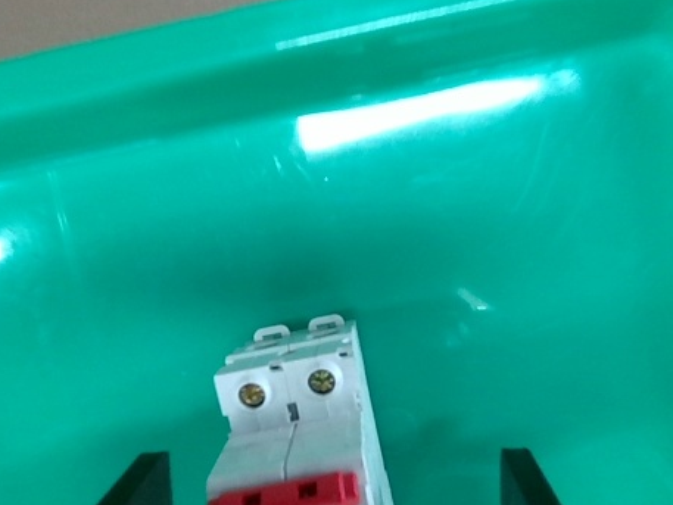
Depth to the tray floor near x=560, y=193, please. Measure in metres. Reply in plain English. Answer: The distance between the lens and the tray floor near x=560, y=193 is 0.174 metres.
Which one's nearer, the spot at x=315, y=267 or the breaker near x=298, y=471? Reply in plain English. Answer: Looking at the spot at x=315, y=267 and the breaker near x=298, y=471, the camera sits closer to the breaker near x=298, y=471.
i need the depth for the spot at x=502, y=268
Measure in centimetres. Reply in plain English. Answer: The camera sees the spot at x=502, y=268 at a depth of 17.8 centimetres.
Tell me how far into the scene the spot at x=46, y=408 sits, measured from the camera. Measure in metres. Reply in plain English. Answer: The range from the camera to the spot at x=46, y=408 is 0.190 metres.
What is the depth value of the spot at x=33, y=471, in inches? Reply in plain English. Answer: In this image, the depth of the spot at x=33, y=471 is roughly 7.6 inches.
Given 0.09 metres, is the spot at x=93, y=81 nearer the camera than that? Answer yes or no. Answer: no
